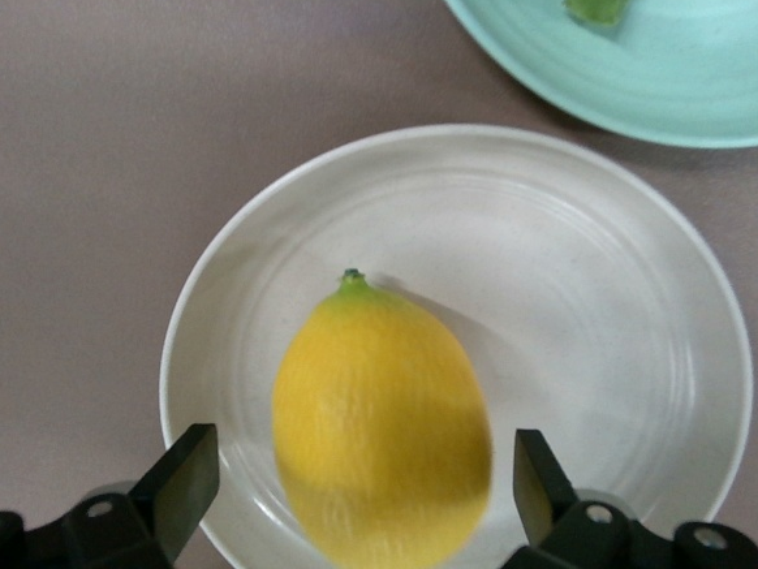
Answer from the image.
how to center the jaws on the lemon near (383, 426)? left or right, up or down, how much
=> Right by 6 millimeters, up by 20 millimeters
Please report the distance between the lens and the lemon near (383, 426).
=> About 136 millimeters
